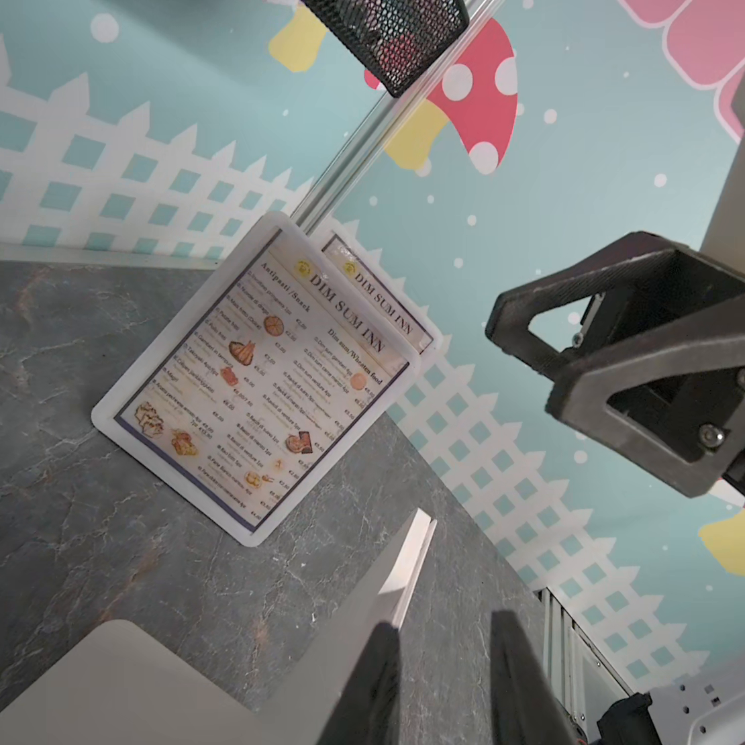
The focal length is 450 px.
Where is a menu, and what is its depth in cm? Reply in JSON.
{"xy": [283, 364], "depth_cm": 37.2}
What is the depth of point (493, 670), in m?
0.08
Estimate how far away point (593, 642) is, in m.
0.80
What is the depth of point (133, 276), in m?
0.50
